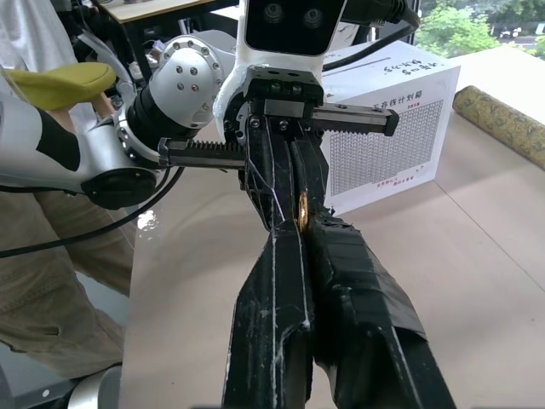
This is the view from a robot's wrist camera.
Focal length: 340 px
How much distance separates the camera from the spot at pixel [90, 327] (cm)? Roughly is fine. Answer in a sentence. The spot at pixel [90, 327] appears at a camera distance of 71 cm.
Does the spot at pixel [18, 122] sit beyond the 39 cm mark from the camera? no
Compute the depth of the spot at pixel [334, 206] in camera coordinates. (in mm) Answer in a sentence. The depth of the spot at pixel [334, 206] is 369 mm.
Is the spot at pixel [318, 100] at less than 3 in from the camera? no
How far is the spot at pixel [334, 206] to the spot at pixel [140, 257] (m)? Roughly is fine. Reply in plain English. Straight-line distance, the spot at pixel [334, 206] to the spot at pixel [140, 257]: 0.23 m.
